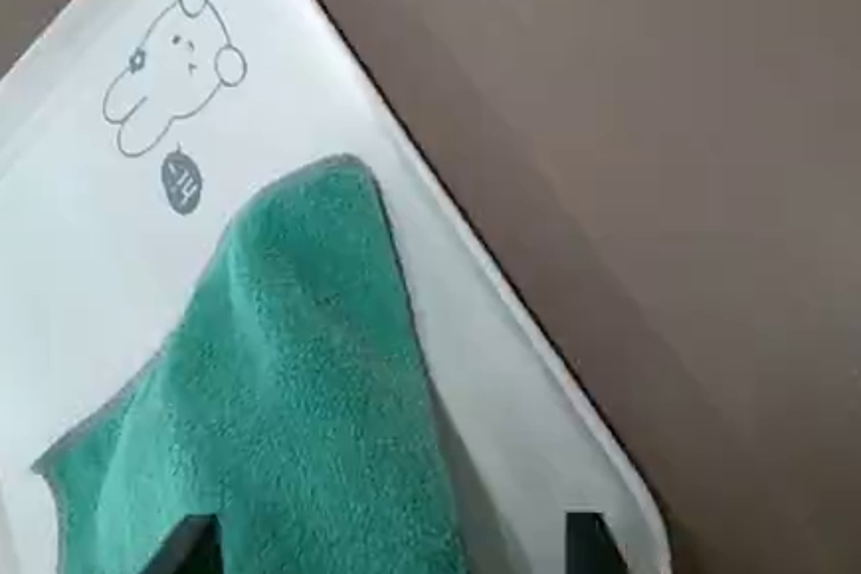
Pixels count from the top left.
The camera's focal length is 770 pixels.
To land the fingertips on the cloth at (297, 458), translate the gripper 2.4cm to the left, 0.8cm up and 2.0cm forward.
